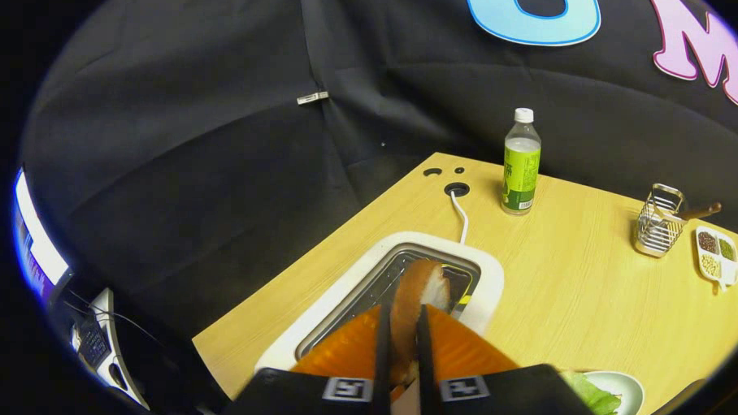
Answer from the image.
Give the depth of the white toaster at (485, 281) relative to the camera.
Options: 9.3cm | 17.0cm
17.0cm
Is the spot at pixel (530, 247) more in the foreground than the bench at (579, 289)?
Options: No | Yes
No
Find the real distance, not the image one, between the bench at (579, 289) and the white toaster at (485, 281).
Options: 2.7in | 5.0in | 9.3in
9.3in
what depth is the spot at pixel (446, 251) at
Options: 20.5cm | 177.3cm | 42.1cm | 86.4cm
20.5cm
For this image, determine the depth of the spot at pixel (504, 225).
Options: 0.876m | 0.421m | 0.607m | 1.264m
0.421m
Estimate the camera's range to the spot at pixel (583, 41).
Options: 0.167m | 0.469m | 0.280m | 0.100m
0.280m
